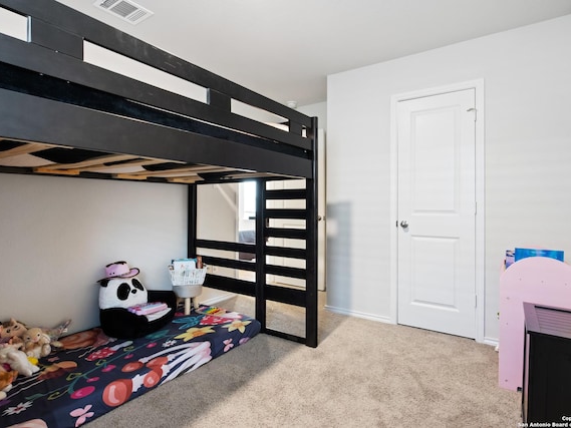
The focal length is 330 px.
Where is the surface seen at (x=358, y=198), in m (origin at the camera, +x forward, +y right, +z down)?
(2.93, 0.66, -0.14)

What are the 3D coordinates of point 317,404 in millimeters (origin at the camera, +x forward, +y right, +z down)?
(1594, 157, 935)

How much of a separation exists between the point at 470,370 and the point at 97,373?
2109mm

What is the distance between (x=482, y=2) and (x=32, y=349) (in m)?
3.37

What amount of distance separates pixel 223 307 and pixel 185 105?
2324 mm

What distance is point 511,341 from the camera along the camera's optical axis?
1772 mm

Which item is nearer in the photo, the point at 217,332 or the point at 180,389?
the point at 180,389

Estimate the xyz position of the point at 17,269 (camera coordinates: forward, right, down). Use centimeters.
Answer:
(201, -167, 34)

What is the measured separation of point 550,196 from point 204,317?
259 cm

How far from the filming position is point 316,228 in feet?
7.45

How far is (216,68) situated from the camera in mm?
2999

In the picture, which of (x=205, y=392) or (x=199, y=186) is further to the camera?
(x=199, y=186)

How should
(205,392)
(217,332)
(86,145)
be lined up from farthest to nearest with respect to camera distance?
(217,332) > (205,392) > (86,145)

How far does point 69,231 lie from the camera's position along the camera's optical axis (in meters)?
2.25

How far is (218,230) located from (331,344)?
1.62 meters

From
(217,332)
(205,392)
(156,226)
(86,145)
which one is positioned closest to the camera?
(86,145)

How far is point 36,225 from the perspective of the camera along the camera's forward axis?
2.09 meters

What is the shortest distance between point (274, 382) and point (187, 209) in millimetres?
1826

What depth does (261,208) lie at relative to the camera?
254 cm

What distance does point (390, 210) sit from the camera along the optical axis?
2.76 metres

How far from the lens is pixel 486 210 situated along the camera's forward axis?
2.39 meters

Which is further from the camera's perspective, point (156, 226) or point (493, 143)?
point (156, 226)

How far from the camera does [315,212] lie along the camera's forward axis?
227 cm
